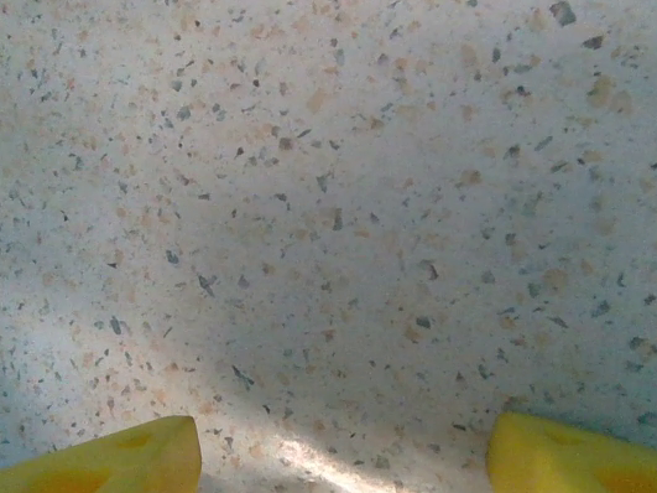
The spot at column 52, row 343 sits 13.8 cm from the camera.
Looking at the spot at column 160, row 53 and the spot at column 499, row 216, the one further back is the spot at column 160, row 53.
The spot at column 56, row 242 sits 13.7 cm from the camera.
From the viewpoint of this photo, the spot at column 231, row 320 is 11.5 cm away.
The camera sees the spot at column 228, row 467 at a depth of 11.6 cm.
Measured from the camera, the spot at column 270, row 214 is 11.0 cm away.
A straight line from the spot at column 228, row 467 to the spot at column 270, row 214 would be 6.2 cm long.
